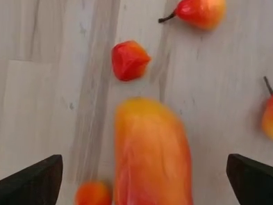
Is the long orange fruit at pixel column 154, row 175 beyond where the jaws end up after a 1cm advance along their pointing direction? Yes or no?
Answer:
Yes.
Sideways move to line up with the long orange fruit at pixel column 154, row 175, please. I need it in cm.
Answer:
0.9 to the right
